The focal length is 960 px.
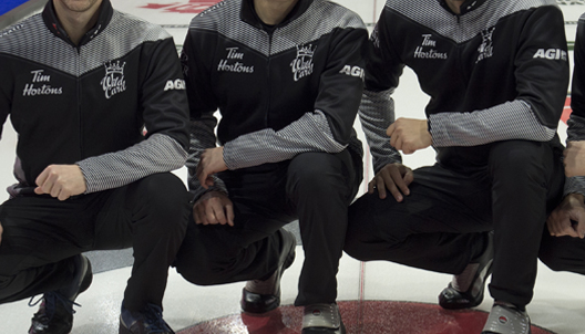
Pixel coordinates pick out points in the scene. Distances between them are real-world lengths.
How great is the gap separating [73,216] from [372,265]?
1007 mm

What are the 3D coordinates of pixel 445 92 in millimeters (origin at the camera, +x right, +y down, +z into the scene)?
(428, -209, 2661)

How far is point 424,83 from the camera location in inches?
107

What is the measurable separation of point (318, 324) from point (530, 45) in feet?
2.96

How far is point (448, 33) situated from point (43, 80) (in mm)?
1084

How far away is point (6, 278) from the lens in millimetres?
2440

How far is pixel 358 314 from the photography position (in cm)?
267

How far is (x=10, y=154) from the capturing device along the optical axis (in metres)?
4.22

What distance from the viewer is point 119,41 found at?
2.54m

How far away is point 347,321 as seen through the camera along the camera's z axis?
2.63 meters

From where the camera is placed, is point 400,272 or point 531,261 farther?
point 400,272

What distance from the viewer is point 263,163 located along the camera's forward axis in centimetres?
256

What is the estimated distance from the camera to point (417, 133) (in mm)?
2493

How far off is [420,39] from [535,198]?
593 millimetres

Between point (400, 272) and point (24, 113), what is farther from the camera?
point (400, 272)

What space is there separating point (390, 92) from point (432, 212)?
0.42m

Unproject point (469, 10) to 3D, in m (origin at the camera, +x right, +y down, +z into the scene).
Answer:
(0.48, -0.43, 2.59)

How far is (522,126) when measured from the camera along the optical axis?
2383 mm

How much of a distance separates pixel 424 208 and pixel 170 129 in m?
0.71

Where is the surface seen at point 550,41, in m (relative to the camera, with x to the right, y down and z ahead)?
(0.67, -0.33, 2.46)
